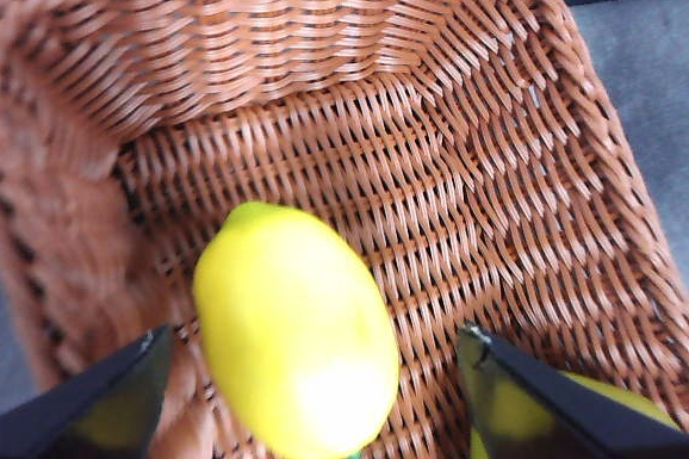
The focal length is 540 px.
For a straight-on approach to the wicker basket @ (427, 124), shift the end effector 4.8 cm to the right and 3.3 cm up.
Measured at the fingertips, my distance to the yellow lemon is 1.6 cm.
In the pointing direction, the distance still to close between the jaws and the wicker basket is 12.0 cm.
